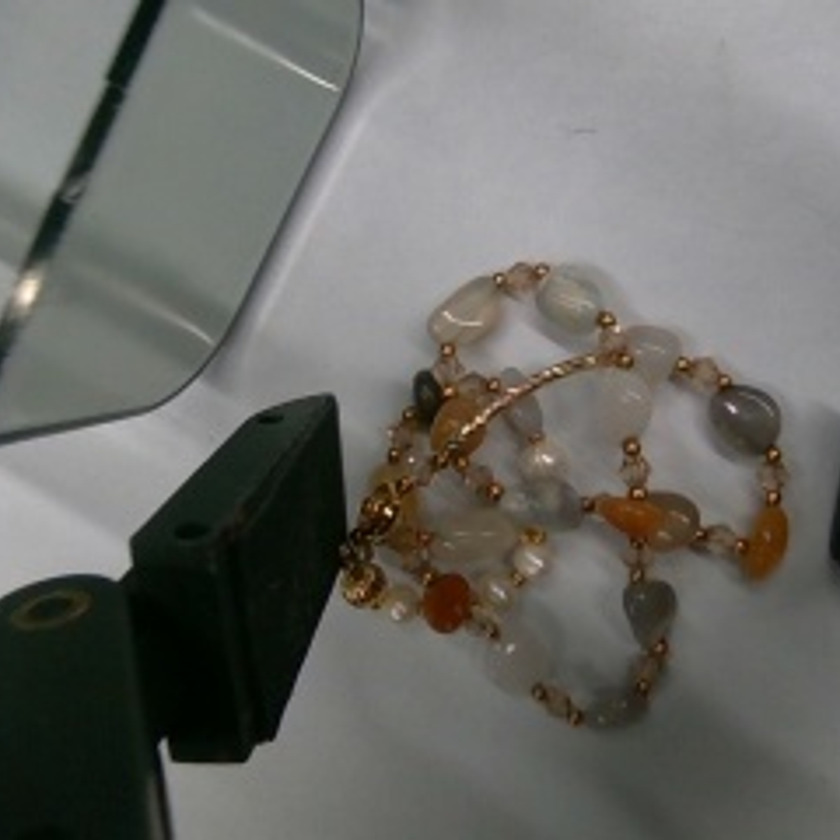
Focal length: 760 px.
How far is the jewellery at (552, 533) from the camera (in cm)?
10.6
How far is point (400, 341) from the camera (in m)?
0.107
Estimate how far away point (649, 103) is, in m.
0.102
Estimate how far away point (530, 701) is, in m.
0.112
